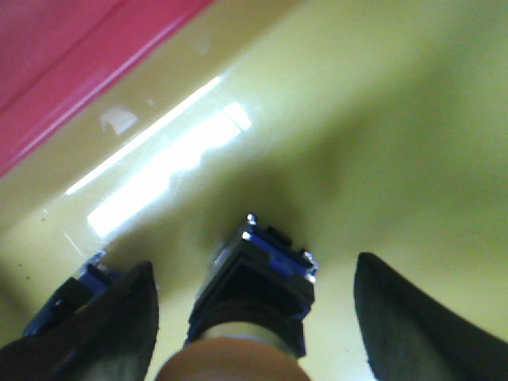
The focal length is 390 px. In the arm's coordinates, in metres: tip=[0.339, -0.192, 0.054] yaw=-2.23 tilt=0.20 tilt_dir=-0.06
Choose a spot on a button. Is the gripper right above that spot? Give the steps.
Button: pixel (265, 274)
Spot straight below the gripper: (261, 288)
Gap right in the image ≈ 0.000 m
Gap up in the image ≈ 0.003 m
Image right, in the arm's axes = (cos(yaw), sin(yaw)) = (cos(-2.23), sin(-2.23)) = (-0.612, -0.790)
Image up, in the arm's axes = (-sin(yaw), cos(yaw)) = (0.790, -0.612)
Move = gap right * image right + gap up * image up = 0.000 * (-0.612, -0.790) + 0.003 * (0.790, -0.612) = (0.002, -0.002) m
Goal = tip + move = (0.339, -0.192) + (0.002, -0.002) = (0.341, -0.194) m
Distance to move = sqrt(0.002^2 + (-0.002)^2) = 0.003 m
Lined up (within 0.02 m)? 0.003 < 0.02, so yes
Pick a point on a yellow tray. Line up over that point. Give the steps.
Yellow tray: pixel (381, 143)
Spot straight below the gripper: (261, 288)
Gap right in the image ≈ 0.041 m
Gap up in the image ≈ 0.039 m
Image right, in the arm's axes = (cos(yaw), sin(yaw)) = (cos(-2.23), sin(-2.23)) = (-0.612, -0.790)
Image up, in the arm's axes = (-sin(yaw), cos(yaw)) = (0.790, -0.612)
Move = gap right * image right + gap up * image up = 0.041 * (-0.612, -0.790) + 0.039 * (0.790, -0.612) = (0.006, -0.056) m
Goal = tip + move = (0.339, -0.192) + (0.006, -0.056) = (0.345, -0.248) m
Distance to move = sqrt(0.006^2 + (-0.056)^2) = 0.056 m
Already lined up (within 0.02 m)? 0.056 >= 0.02, so no
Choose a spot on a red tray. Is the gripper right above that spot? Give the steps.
Red tray: pixel (55, 64)
Spot straight below the gripper: (261, 288)
Gap right in the image ≈ -0.076 m
Gap up in the image ≈ 0.070 m
Image right, in the arm's axes = (cos(yaw), sin(yaw)) = (cos(-2.23), sin(-2.23)) = (-0.612, -0.790)
Image up, in the arm's axes = (-sin(yaw), cos(yaw)) = (0.790, -0.612)
Move = gap right * image right + gap up * image up = -0.076 * (-0.612, -0.790) + 0.070 * (0.790, -0.612) = (0.102, 0.017) m
Goal = tip + move = (0.339, -0.192) + (0.102, 0.017) = (0.441, -0.175) m
Distance to move = sqrt(0.102^2 + 0.017^2) = 0.103 m
Lined up (within 0.02 m)? 0.103 >= 0.02, so no
